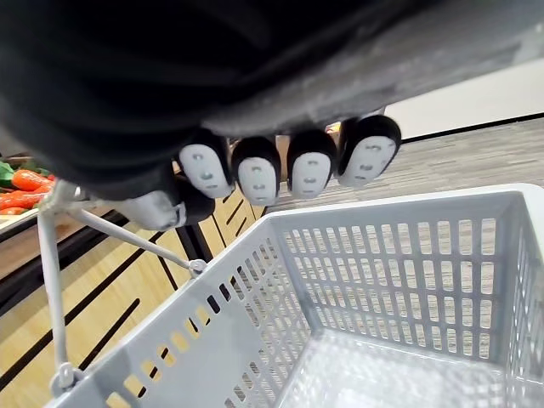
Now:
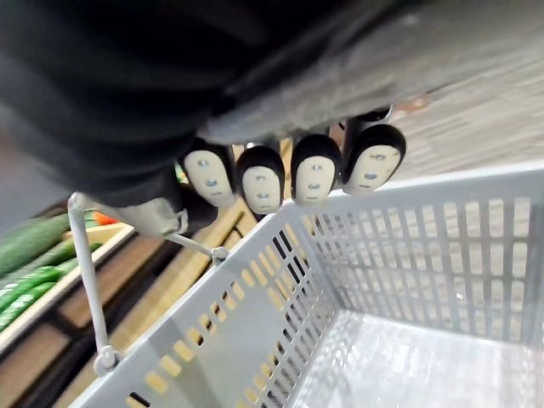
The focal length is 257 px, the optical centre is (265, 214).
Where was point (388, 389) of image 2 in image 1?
out of view
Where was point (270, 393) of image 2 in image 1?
out of view
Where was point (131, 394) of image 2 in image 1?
out of view
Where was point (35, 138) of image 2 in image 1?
on the gripper
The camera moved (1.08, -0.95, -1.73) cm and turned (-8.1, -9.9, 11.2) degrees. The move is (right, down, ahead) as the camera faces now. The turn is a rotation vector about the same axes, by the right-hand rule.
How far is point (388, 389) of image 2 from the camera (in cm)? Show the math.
In image 1: out of view, so can't triangulate
Depth ≈ 26.2 cm
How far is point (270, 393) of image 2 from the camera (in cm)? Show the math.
In image 1: out of view, so can't triangulate
Depth ≈ 26.8 cm
